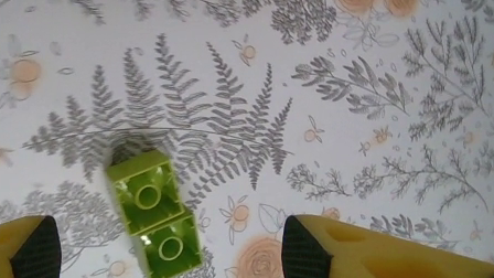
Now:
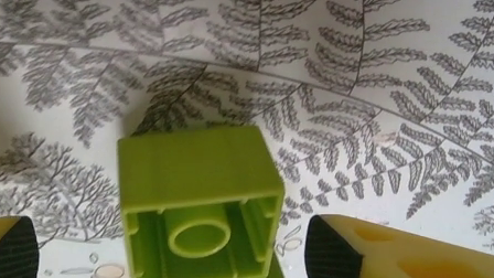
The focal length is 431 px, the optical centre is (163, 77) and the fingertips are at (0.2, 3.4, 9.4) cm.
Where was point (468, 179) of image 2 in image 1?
[268, 158]
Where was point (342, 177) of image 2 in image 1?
[209, 172]
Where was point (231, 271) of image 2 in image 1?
[167, 214]
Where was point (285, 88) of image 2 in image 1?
[163, 133]
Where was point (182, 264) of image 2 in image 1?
[145, 214]
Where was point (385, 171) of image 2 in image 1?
[227, 163]
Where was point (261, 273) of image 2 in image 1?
[180, 210]
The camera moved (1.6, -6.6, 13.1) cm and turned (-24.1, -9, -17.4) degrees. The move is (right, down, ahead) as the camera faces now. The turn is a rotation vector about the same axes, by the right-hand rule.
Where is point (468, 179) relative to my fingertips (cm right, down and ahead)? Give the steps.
In image 1: (268, 158)
Lens distortion: small
With the camera's turn undone = (268, 158) rotated by (24.1, 9, 17.4) degrees = (340, 16)
Shift in y = 16 - 179 = -163 px
Pixels from centre = 16 - 77 = -61 px
Depth = (focal length * move down - pixels from centre * move ahead) / shift = (431 * (-6.6) - (-61) * 13.1) / (-163) = (-2844.6 - (-799.1)) / (-163) = -2045.5 / (-163) = 12.5 cm
Right of the camera ≈ 9.0 cm
Down from the camera ≈ 3.0 cm
Offset = (right, down, depth) - fingertips = (9.0, 3.0, 12.5) - (0.2, 3.4, 9.4) = (8.8, -0.4, 3.1) cm
Between the fingers? no
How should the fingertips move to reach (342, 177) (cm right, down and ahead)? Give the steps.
In image 1: (209, 172)
Lens distortion: small
With the camera's turn undone = (209, 172) rotated by (24.1, 9, 17.4) degrees = (275, 11)
Shift in y = 11 - 177 = -166 px
Pixels from centre = 11 - 77 = -66 px
Depth = (focal length * move down - pixels from centre * move ahead) / shift = (431 * (-6.6) - (-66) * 13.1) / (-166) = (-2844.6 - (-864.6)) / (-166) = -1980 / (-166) = 11.9 cm
Right of the camera = (x - centre x) * depth / focal length = (342 - 163) * 11.9 / 431 = 4.9 cm
Down from the camera = (y - centre y) * depth / focal length = (177 - 77) * 11.9 / 431 = 2.8 cm
Offset = (right, down, depth) - fingertips = (4.9, 2.8, 11.9) - (0.2, 3.4, 9.4) = (4.7, -0.6, 2.5) cm
Between the fingers? no
